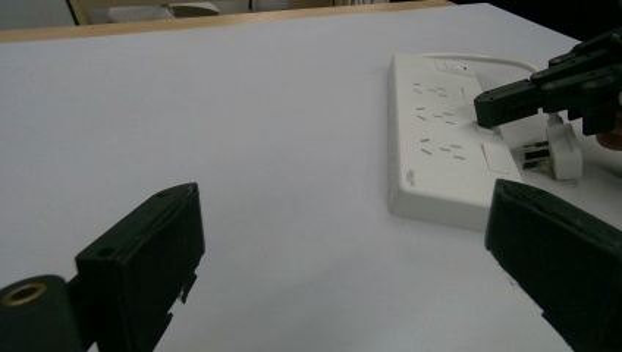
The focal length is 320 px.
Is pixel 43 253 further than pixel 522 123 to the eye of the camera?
No

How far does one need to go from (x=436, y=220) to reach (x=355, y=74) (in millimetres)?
205

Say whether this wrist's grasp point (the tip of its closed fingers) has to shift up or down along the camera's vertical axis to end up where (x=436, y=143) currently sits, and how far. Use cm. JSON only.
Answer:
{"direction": "up", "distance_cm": 3.2}

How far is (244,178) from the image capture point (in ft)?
0.728

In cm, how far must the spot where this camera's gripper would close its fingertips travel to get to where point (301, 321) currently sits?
7.9

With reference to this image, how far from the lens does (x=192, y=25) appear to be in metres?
0.439

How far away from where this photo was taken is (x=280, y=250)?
0.184 metres

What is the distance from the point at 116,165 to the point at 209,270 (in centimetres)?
10.9

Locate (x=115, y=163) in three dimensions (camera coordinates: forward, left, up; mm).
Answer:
(218, 135, 9)

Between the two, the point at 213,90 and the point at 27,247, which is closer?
the point at 27,247

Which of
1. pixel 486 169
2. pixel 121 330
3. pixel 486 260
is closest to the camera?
pixel 121 330

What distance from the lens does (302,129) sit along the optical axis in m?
0.269

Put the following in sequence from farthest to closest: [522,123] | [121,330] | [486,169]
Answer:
[522,123], [486,169], [121,330]

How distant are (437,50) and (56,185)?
1.449 feet

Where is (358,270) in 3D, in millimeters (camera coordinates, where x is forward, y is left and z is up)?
(180, -27, -53)

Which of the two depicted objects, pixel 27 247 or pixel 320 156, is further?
pixel 320 156

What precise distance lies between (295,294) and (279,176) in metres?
0.087

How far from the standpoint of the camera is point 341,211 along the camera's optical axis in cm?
21.0

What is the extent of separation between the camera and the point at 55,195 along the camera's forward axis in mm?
193

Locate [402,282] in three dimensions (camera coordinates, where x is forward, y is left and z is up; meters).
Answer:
(0.177, -0.051, -0.059)

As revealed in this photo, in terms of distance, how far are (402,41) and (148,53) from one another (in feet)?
1.052

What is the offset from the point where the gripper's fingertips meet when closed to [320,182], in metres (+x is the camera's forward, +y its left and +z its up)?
(0.113, 0.003, 0.003)

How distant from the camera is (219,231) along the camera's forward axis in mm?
189

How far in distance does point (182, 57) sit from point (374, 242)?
280mm

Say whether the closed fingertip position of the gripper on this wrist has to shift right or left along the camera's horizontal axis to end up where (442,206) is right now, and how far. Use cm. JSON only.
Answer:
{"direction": "right", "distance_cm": 7.2}

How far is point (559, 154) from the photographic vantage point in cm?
23.9

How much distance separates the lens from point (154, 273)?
0.223 feet
